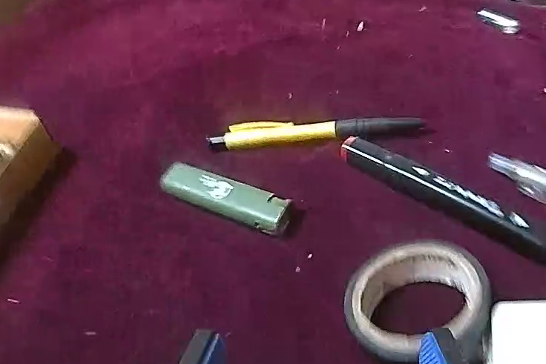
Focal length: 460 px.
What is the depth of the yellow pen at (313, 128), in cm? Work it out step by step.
True size: about 12.6 cm
Edges: (206, 139), (419, 119)
Size in the image = sqrt((419 - 206)^2 + (139 - 119)^2) = 214 px
Distance from the camera = focal length * true size / size in the image = 460 * 12.6 / 214 = 27.1 cm
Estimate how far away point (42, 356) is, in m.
0.199
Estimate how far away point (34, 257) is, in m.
0.239
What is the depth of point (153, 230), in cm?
23.8
